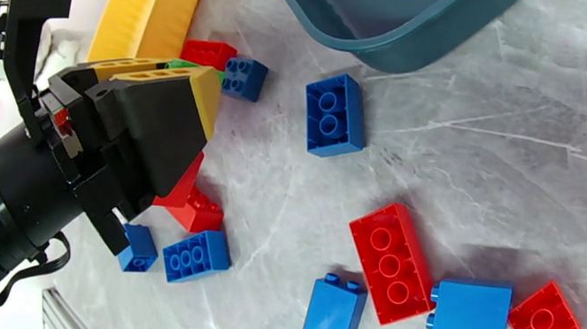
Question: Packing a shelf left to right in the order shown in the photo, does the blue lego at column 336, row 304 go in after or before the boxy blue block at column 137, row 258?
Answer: after

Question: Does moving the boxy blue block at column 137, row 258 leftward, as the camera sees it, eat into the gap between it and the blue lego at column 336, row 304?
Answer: no

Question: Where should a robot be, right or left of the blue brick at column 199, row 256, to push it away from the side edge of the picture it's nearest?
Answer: left

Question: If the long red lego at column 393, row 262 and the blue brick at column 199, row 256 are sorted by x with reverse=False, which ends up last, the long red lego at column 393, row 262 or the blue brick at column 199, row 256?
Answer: the long red lego

